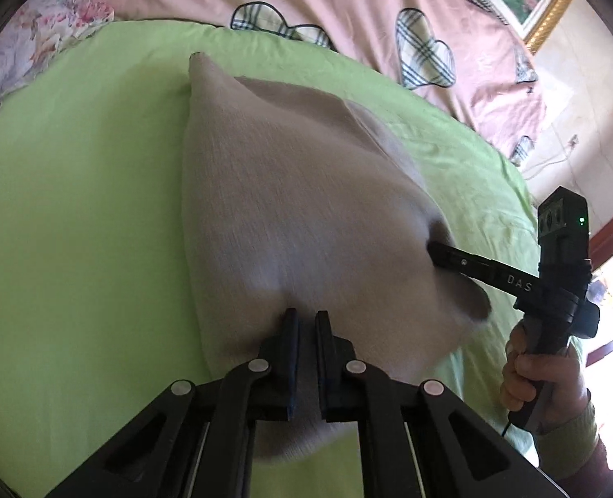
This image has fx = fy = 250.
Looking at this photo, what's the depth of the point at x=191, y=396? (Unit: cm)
The point at x=191, y=396 sits about 6.0 centimeters away.
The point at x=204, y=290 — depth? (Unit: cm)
The point at x=204, y=290 sits about 10.7 centimeters away.
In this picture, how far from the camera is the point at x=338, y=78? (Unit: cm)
It's roughly 34.9 centimeters from the lens.
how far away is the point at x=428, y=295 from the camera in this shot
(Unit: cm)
It's 16.3 centimeters away.
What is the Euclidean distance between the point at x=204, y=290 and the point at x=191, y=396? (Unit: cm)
approx 5.5 centimeters
